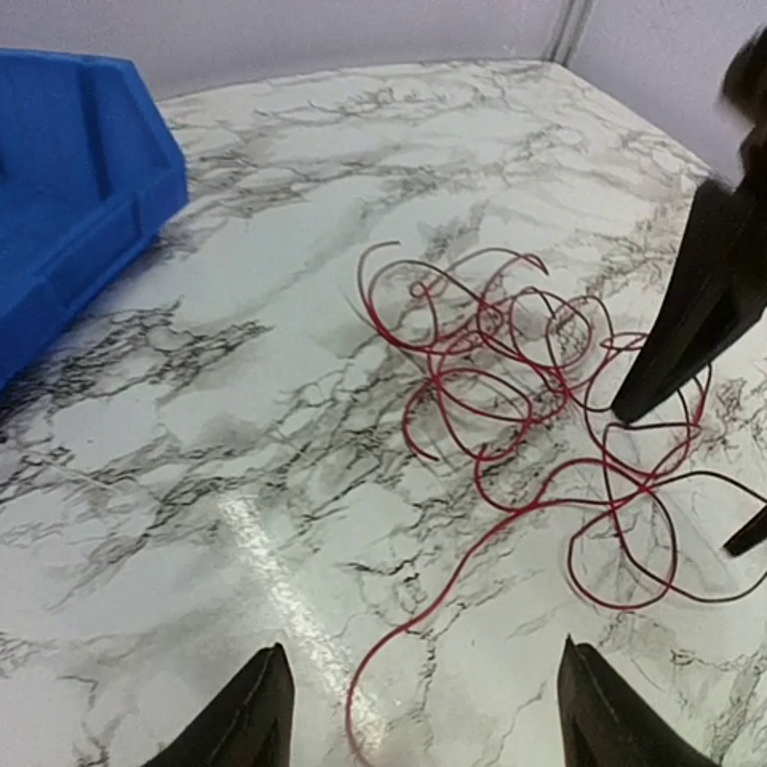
Query: Current distance from fingertips to the blue bin at (x=43, y=174)? In inches, please.
Result: about 15.6 inches
